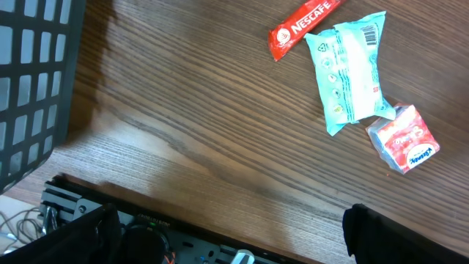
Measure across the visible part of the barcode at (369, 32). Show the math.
Physical size ~ 2.2 cm
Endpoints: (367, 25), (374, 44)
Size in pixels = sqrt((374 - 367)**2 + (44 - 25)**2) = 20 px
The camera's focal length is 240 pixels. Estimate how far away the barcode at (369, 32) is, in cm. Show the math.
Distance = focal length * physical size / size in pixels = 240 * 2.2 / 20 = 26.4 cm
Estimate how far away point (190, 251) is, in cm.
32.2
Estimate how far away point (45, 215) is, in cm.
31.8
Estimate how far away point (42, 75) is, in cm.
21.6
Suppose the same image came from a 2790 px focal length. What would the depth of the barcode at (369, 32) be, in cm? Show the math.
Distance = focal length * physical size / size in pixels = 2790 * 2.2 / 20 = 306.9 cm
